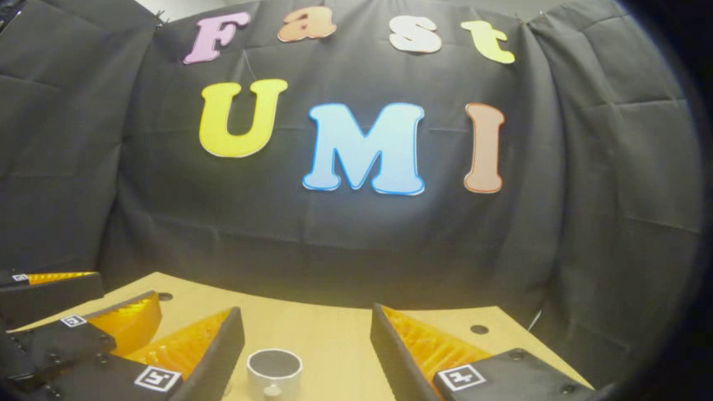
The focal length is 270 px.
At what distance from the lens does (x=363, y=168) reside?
76.0cm

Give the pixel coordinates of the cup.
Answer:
(274, 375)

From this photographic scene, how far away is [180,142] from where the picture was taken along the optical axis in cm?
78.5

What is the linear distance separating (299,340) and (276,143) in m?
0.635

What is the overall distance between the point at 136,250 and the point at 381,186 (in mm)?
955

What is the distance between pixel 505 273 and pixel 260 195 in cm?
83.2

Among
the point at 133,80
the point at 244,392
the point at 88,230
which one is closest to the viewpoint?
the point at 244,392

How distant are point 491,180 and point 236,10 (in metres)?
1.364

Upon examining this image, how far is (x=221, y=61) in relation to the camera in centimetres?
81.9

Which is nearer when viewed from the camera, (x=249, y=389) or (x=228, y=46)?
(x=249, y=389)

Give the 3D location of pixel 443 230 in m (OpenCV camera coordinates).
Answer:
(0.255, 0.098, 0.735)

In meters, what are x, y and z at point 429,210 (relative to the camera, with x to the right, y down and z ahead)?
(0.211, 0.031, 0.738)

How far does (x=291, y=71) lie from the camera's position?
80.4cm

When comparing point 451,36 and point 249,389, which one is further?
point 451,36

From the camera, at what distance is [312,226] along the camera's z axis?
2.490ft

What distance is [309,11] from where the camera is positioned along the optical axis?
2.729 ft

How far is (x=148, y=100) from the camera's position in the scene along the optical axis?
775mm

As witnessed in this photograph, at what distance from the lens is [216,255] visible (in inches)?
30.16
